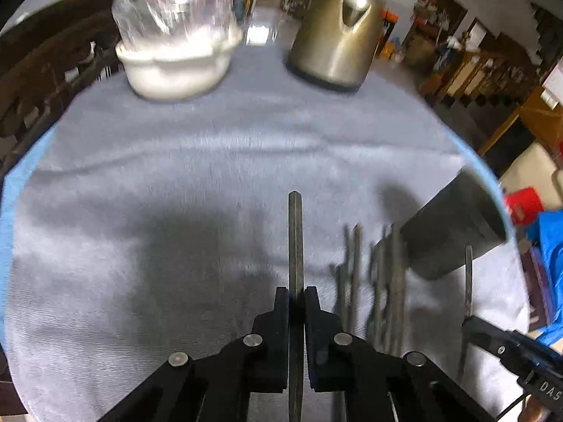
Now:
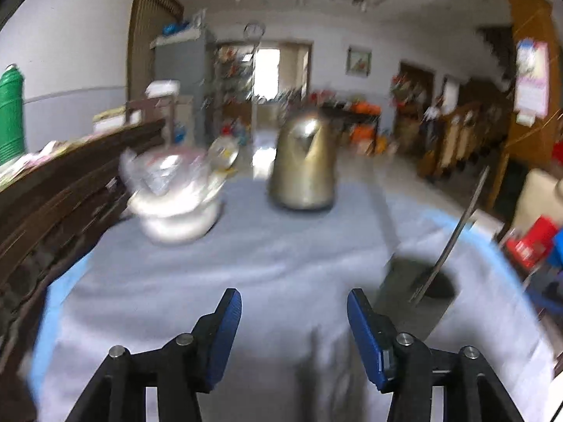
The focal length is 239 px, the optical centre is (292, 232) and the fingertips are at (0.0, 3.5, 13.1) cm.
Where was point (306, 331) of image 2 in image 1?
[340, 228]
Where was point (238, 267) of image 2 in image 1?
[253, 132]
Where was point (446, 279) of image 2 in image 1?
[499, 216]
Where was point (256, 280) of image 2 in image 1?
[278, 151]
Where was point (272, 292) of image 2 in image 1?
[298, 169]
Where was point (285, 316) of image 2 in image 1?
[315, 204]
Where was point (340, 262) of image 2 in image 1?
[373, 152]
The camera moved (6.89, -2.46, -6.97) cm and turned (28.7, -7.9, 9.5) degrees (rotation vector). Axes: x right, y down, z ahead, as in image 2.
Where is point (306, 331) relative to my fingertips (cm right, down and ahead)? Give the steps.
In image 1: (340, 228)
Lens distortion: small
Corrected for the turn = (340, 228) rotated by (-28.7, 7.9, -9.5) degrees = (394, 347)
Parallax in x = 394 − 306 = 88 px
Pixels from centre = 394 − 292 = 102 px
Depth = (focal length × move right − pixels from centre × move ahead) ÷ parallax = (239 × 6.89 − 102 × (-6.97)) ÷ 88 = (1646.71 − (-710.94)) ÷ 88 = 2357.65 ÷ 88 = 26.8 cm
Right of the camera ≈ 1.7 cm
Down from the camera ≈ 11.8 cm
Offset = (right, down, depth) − fingertips = (1.7, 11.8, 26.8) − (0.0, 3.5, 13.1) = (1.7, 8.3, 13.7) cm
Would closing now pinch that exact spot? no
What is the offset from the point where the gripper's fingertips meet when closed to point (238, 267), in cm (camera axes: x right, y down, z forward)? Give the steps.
In image 1: (253, 132)
Lens distortion: small
Corrected for the turn = (253, 132) rotated by (-28.7, 7.9, -9.5) degrees = (283, 262)
Parallax in x = 283 − 238 = 45 px
Pixels from centre = 283 − 292 = -9 px
Depth = (focal length × move right − pixels from centre × move ahead) ÷ parallax = (239 × 6.89 − (-9) × (-6.97)) ÷ 45 = (1646.71 − 62.73) ÷ 45 = 1583.98 ÷ 45 = 35.2 cm
Right of the camera = (x − centre x) × depth ÷ focal length = (238 − 292) × 35.2 ÷ 239 = -8.0 cm
Down from the camera = (y − centre y) × depth ÷ focal length = (267 − 232) × 35.2 ÷ 239 = 5.2 cm
Offset = (right, down, depth) − fingertips = (-8.0, 5.2, 35.2) − (0.0, 3.5, 13.1) = (-8.0, 1.7, 22.1) cm
Would closing now pinch that exact spot? no
